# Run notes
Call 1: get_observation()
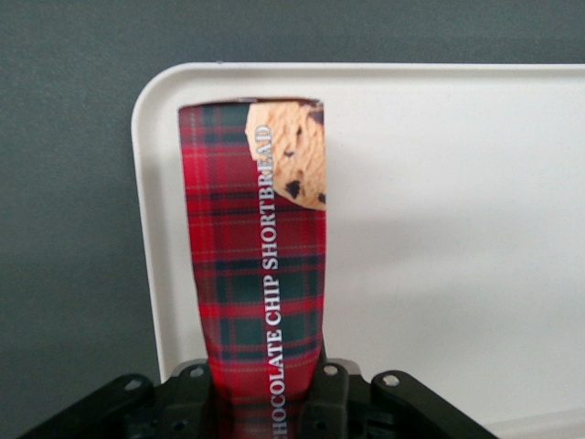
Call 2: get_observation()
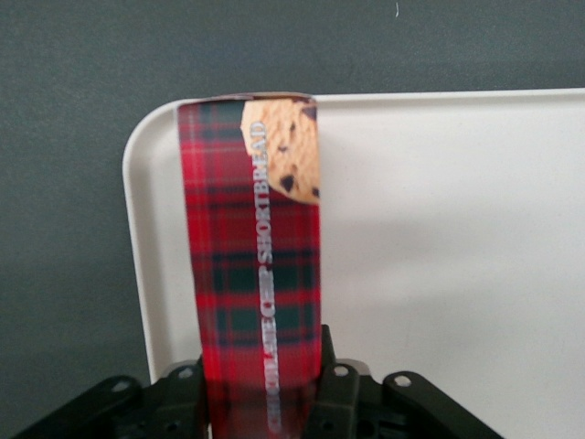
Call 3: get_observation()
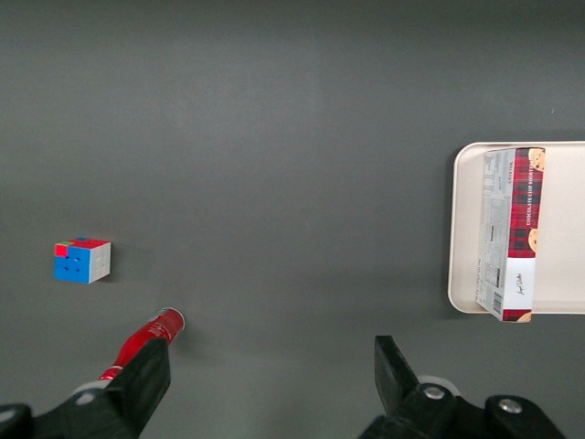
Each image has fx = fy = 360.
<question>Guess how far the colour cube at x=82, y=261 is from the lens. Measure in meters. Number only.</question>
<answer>0.535</answer>
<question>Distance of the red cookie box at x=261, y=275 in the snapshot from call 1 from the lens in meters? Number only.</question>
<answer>0.096</answer>
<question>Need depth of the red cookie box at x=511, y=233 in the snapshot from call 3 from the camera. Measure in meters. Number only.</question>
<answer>0.470</answer>
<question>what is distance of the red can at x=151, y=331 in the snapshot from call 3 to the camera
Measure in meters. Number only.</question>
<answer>0.504</answer>
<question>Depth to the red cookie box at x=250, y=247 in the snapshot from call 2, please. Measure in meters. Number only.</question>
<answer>0.096</answer>
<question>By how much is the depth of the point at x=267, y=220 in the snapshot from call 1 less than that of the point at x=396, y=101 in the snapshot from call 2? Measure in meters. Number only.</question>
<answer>0.097</answer>
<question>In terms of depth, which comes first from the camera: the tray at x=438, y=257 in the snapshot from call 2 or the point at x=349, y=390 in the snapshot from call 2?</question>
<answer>point at x=349, y=390 in the snapshot from call 2</answer>
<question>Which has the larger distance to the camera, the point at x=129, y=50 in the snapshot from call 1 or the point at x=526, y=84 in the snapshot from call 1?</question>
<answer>point at x=526, y=84 in the snapshot from call 1</answer>
